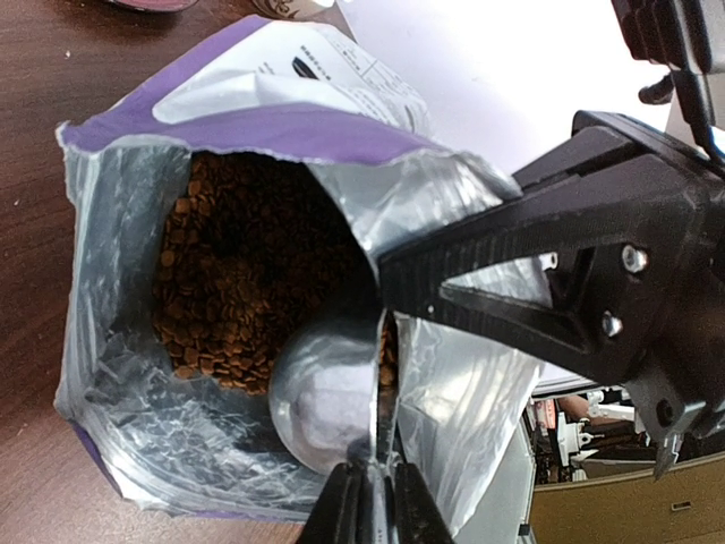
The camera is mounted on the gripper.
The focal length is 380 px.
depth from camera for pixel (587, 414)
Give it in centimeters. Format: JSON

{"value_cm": 113.9}

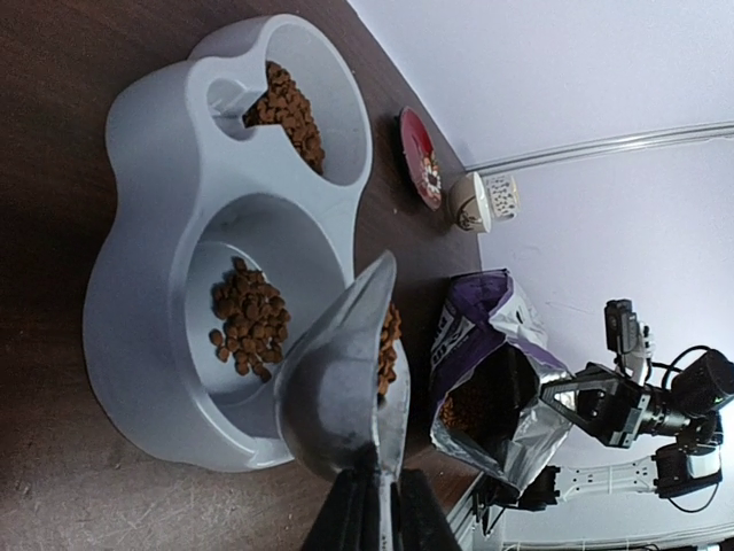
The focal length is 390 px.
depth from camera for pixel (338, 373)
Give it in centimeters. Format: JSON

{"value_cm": 9.7}

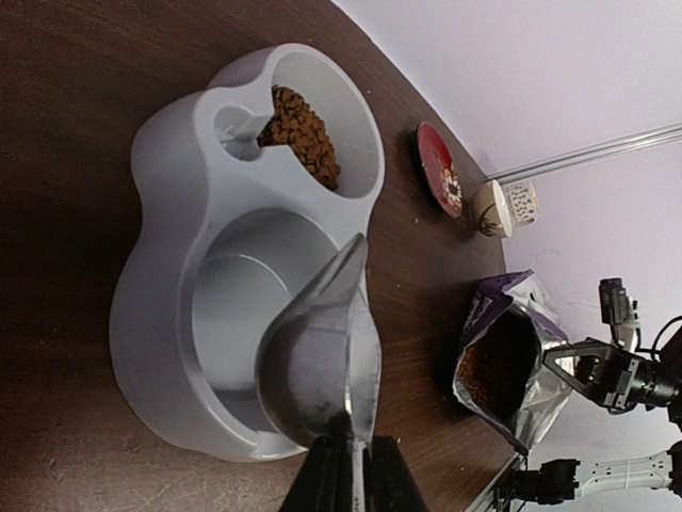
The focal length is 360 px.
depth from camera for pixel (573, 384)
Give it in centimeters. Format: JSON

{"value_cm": 34.0}

